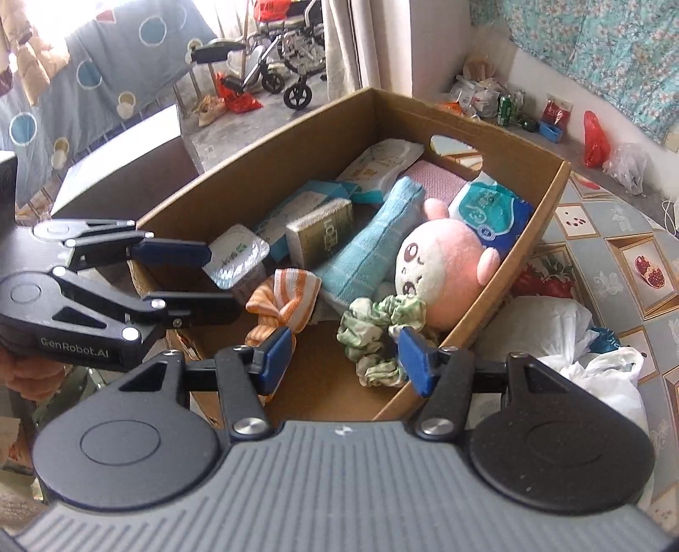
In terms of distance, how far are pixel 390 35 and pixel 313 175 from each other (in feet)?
4.33

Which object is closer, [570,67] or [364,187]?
[364,187]

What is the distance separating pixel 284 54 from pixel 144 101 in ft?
3.58

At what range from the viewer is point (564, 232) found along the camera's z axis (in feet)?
1.34

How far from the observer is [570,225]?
417mm

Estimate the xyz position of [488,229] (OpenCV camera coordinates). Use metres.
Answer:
(0.156, -0.026, 0.322)

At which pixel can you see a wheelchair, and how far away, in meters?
(280, 51), 1.639 meters

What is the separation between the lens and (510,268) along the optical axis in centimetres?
22.7

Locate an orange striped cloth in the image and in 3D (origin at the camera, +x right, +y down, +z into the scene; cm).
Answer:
(282,299), at (-5.6, 4.2, 28.9)

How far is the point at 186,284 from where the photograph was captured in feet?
1.11

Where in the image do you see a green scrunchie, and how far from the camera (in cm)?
[374, 329], 25.7 cm

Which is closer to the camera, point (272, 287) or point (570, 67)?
point (272, 287)

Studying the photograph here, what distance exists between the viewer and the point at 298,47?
1.61m

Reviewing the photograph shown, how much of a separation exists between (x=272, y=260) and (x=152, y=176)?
0.92m

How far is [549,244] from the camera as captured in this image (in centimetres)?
39.6

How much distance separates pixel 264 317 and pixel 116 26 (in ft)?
7.73

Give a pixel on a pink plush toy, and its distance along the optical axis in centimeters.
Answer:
(450,259), 25.0 centimeters

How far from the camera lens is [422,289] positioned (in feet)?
0.84

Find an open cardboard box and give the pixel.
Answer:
[524, 245]

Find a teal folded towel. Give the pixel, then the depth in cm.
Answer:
[369,251], 31.1 cm

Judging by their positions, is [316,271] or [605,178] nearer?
[316,271]

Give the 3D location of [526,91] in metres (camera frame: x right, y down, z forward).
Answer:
(1.030, -0.920, 1.427)

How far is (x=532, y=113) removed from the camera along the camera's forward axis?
148.3cm
